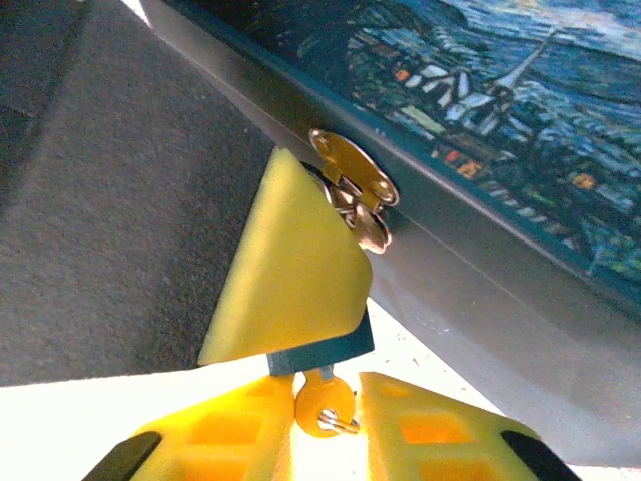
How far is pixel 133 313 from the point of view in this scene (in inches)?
2.13

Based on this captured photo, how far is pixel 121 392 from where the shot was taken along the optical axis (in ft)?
0.691

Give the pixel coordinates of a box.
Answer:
(481, 280)

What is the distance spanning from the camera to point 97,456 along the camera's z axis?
208 mm

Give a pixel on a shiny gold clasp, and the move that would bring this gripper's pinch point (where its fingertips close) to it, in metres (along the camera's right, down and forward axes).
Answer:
[354, 188], offset (0.005, -0.046, -0.011)

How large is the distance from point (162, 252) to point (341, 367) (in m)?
0.138

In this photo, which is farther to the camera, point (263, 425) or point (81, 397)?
point (81, 397)

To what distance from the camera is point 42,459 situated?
0.218m

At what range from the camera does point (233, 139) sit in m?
0.057

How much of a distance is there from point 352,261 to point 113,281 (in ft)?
0.139

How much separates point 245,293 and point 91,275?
0.021 metres

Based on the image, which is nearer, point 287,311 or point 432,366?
point 287,311

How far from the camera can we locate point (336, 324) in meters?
0.079

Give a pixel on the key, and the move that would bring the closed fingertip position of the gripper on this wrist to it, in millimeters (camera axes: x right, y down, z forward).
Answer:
[323, 413], offset (-1, 2, -8)

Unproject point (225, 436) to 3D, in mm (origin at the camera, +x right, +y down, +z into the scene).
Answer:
(-18, 36, 74)

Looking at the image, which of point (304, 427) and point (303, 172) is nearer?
point (303, 172)

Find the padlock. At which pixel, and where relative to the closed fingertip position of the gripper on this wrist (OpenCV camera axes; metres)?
(290,270), offset (-0.006, -0.030, -0.029)

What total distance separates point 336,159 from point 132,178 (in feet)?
0.132

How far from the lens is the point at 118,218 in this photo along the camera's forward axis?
2.09 inches

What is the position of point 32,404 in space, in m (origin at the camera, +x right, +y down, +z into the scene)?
(-0.170, 0.094, 0.228)

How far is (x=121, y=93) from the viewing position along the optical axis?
0.053 meters
